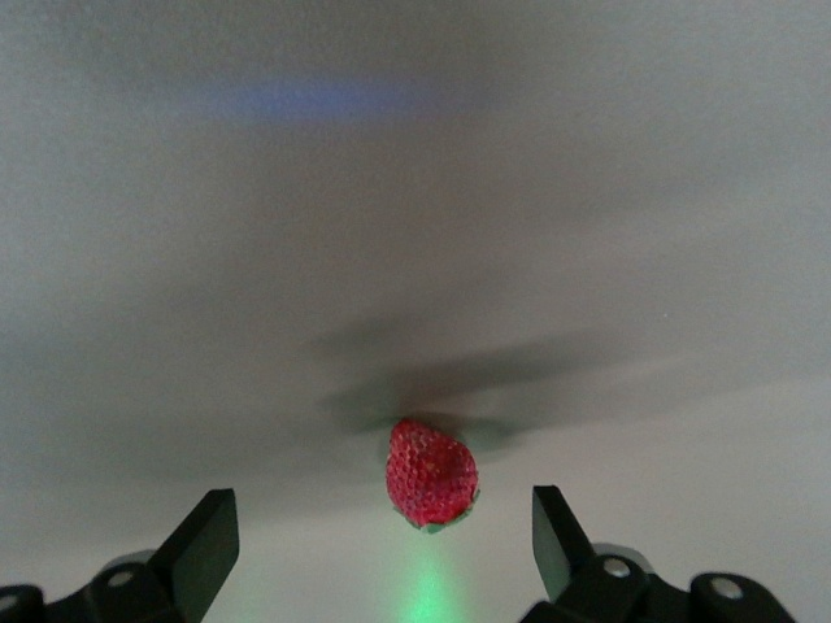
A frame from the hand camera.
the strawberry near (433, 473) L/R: right
